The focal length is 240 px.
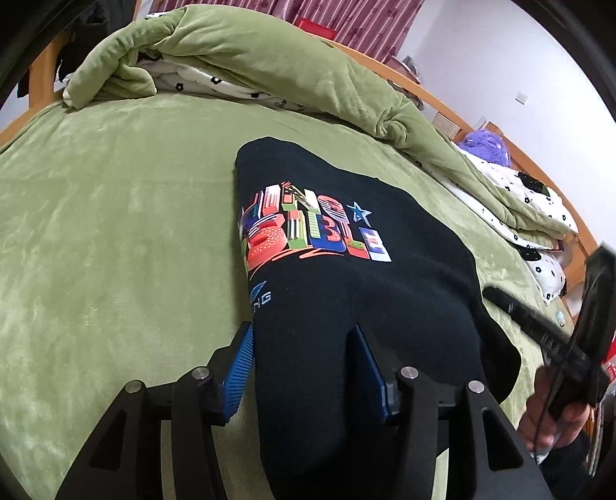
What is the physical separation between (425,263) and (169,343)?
22.2 centimetres

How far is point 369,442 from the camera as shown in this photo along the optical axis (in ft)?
0.278

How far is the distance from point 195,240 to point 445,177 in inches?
27.88

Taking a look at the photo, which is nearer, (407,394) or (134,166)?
(407,394)

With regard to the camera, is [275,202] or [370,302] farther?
[275,202]

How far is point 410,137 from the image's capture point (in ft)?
1.849

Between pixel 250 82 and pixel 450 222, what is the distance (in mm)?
552

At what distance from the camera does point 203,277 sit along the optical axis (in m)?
0.176

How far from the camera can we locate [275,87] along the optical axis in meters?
0.425

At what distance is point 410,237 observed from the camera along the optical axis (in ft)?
0.769

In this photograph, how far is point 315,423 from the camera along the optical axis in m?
0.083

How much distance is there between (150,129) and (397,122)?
642 mm

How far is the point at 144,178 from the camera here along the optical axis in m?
0.215

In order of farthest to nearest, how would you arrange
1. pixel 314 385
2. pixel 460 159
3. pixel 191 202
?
1. pixel 460 159
2. pixel 191 202
3. pixel 314 385

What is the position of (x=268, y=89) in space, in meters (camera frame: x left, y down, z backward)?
(0.082, -0.416, -0.433)

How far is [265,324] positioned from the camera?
111mm

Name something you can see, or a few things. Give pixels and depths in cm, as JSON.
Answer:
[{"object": "green bed cover", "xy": [116, 231], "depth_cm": 16.6}]

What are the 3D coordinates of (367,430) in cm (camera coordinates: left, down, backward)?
(-2.9, 7.5, -8.8)
